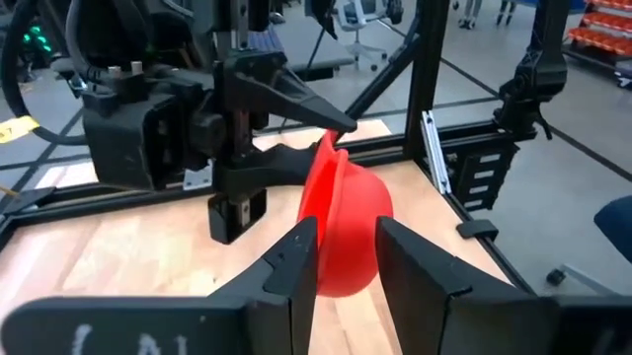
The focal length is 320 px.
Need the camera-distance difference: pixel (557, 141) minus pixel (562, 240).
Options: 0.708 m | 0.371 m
0.708 m
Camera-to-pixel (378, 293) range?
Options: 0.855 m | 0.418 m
0.418 m
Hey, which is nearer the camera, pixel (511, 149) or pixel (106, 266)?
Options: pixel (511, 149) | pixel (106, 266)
pixel (106, 266)
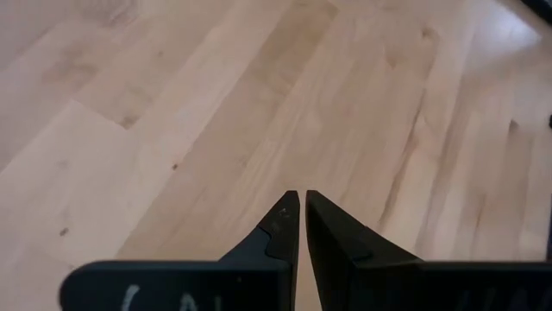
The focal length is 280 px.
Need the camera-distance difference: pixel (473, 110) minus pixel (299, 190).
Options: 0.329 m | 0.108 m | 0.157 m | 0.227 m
0.108 m
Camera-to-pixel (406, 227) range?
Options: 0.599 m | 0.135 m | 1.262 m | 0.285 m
0.285 m
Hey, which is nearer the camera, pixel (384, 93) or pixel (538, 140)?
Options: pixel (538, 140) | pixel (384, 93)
pixel (384, 93)
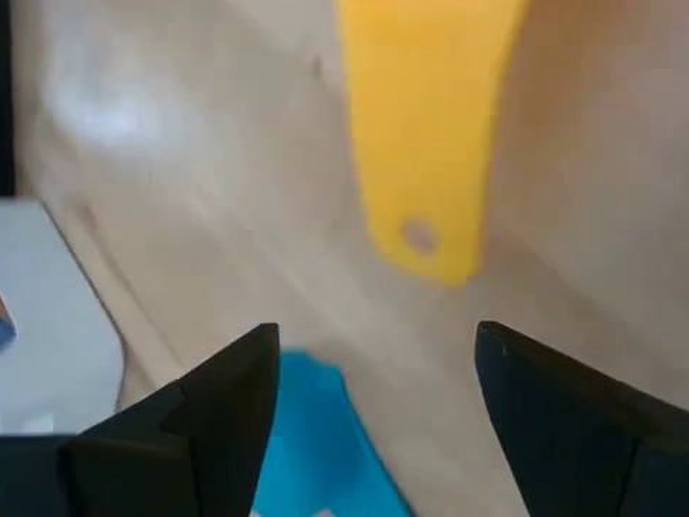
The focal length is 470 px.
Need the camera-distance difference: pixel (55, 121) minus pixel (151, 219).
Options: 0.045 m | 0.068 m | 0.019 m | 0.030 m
0.068 m
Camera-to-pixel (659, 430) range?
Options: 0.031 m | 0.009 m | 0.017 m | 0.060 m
0.060 m
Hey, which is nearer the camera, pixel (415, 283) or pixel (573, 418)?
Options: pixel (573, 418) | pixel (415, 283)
pixel (573, 418)
